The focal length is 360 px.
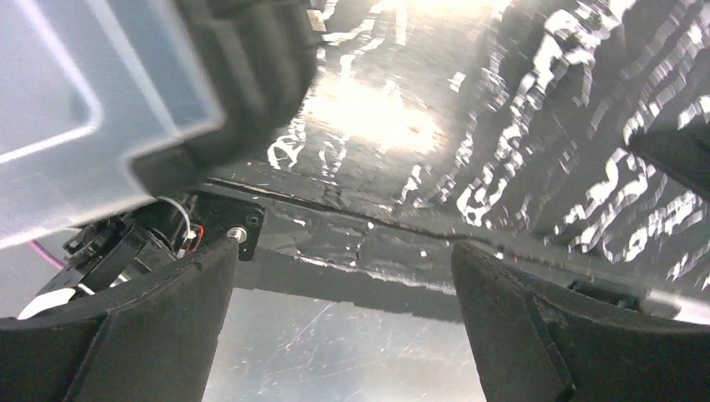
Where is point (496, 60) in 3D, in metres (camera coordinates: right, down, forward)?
(0.133, -0.129, 0.322)

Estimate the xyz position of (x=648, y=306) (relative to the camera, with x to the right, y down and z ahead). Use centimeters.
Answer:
(43.6, 14.8, 52.0)

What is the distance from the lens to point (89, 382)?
0.066m

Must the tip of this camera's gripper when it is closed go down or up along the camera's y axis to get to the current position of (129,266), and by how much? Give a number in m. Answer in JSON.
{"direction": "down", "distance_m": 0.023}

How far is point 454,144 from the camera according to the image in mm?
359

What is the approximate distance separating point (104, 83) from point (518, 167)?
14.60 inches

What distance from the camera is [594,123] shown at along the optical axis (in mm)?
363

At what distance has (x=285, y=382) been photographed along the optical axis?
0.518 m

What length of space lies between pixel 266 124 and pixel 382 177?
250mm

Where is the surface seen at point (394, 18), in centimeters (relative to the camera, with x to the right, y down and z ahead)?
(3.8, -15.3, 29.6)

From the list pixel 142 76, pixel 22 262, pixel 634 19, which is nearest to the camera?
pixel 142 76

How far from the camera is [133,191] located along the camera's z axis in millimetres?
127

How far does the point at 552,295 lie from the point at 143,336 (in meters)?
0.099

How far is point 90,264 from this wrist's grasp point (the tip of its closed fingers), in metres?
0.193

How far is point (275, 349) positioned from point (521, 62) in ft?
1.441

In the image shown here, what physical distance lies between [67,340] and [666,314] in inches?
28.35

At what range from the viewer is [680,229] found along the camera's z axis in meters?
0.449

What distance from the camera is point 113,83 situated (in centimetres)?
11.0

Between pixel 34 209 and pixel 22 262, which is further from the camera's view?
pixel 22 262

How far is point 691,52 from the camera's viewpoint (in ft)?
1.103

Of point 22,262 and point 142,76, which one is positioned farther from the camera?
point 22,262

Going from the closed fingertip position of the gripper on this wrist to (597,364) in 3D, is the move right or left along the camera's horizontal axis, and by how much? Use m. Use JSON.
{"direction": "right", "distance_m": 0.046}

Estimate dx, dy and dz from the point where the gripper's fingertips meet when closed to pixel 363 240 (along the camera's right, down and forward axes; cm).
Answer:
(2.0, 2.3, 26.0)

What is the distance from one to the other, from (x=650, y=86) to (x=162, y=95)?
43.2cm

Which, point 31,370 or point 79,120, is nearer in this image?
point 31,370

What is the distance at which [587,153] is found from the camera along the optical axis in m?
0.380

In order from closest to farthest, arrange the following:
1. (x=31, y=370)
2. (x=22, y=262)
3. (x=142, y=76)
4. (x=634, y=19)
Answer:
1. (x=31, y=370)
2. (x=142, y=76)
3. (x=634, y=19)
4. (x=22, y=262)
